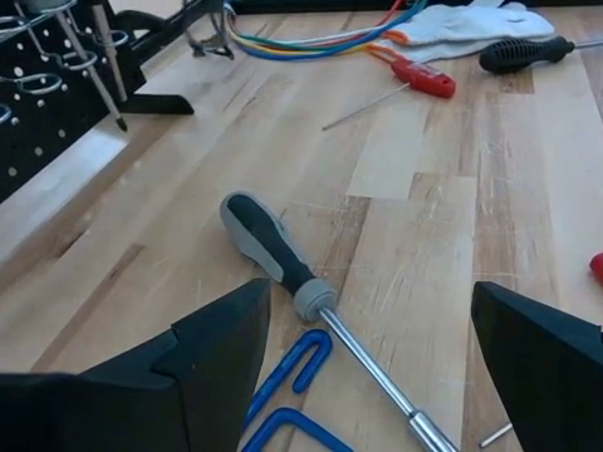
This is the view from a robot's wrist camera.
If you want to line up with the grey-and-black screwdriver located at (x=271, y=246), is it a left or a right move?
left
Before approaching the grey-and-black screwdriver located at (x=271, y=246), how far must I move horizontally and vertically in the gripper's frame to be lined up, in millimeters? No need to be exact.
left: 47, down: 33
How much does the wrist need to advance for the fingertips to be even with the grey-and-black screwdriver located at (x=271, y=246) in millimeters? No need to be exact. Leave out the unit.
122
